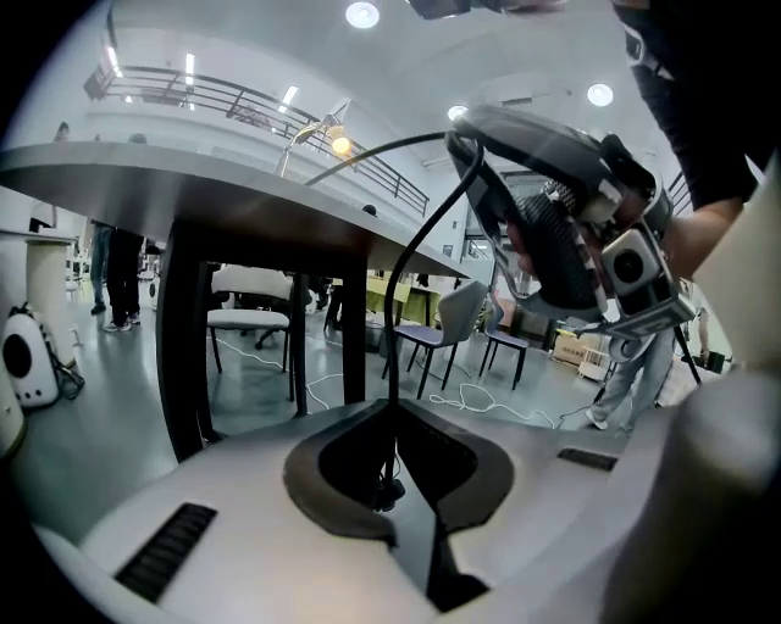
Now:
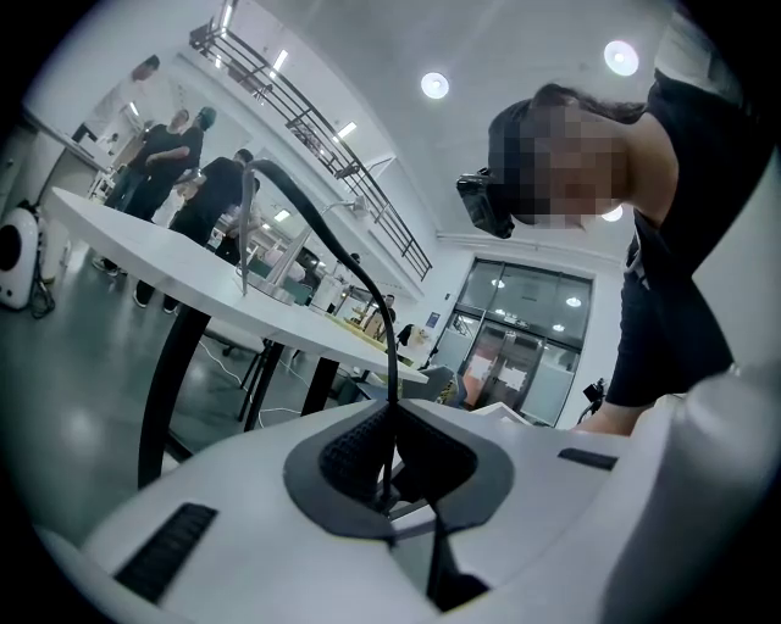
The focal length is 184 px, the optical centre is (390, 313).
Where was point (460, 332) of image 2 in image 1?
[477, 258]
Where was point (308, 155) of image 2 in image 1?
[261, 134]
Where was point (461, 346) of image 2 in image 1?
[483, 271]
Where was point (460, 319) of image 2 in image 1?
[474, 247]
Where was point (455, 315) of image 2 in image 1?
[468, 241]
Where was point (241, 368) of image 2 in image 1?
[278, 354]
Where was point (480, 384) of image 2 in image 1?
[511, 305]
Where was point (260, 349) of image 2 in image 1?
[284, 324]
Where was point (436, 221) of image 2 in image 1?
[418, 150]
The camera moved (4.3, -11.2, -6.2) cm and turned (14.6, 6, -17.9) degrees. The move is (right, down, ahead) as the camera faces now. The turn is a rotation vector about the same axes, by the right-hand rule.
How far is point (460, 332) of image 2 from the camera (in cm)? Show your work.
In image 1: (477, 258)
Lens distortion: small
Corrected for the turn = (477, 258) rotated by (-14.6, -6, 17.9) degrees = (458, 331)
Disparity in x = 458 - 460 = -2 px, too small to triangulate
Depth by eye ≈ 477.9 cm
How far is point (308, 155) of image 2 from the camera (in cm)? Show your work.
In image 1: (261, 134)
Lens distortion: too large to triangulate
Depth by eye ≈ 223.5 cm
